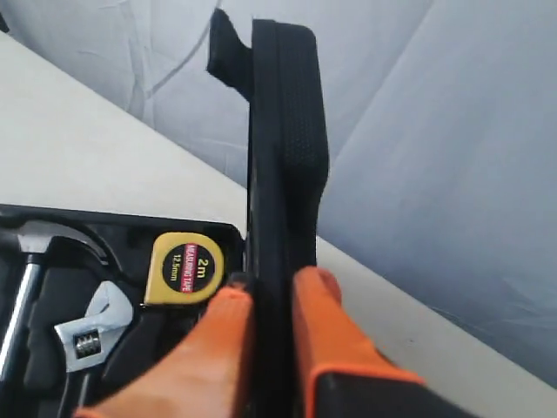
What is the true 3D distance from the spot at [341, 353] to the wrench at [88, 331]? [cm] Answer: About 26.8 centimeters, straight-line.
What's the camera depth reading for the spot at [159, 192]? [cm] Answer: It's 38.1 centimeters away.
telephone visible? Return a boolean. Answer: false
